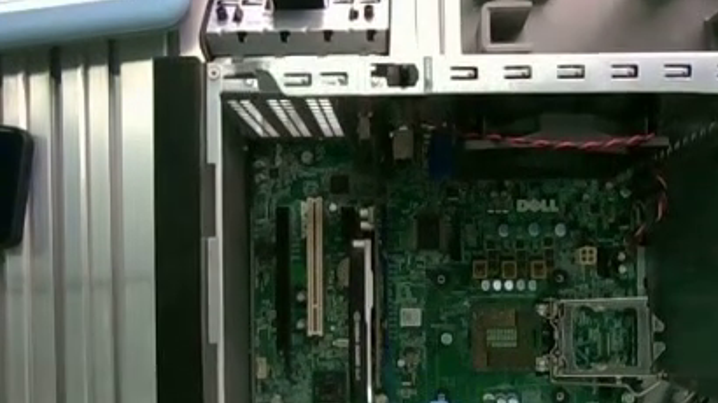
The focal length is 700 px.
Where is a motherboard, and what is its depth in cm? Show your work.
Position in the image: (421, 279)
Edge pixels: (254, 327), (650, 327)
Apparent size = 650 - 254 = 396 px
Physical size ~ 24.5 cm
Distance = focal length * physical size / apparent size = 700 * 24.5 / 396 = 43.3 cm
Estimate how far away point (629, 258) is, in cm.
43.8
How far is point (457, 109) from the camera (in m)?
0.312
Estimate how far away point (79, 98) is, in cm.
45.7
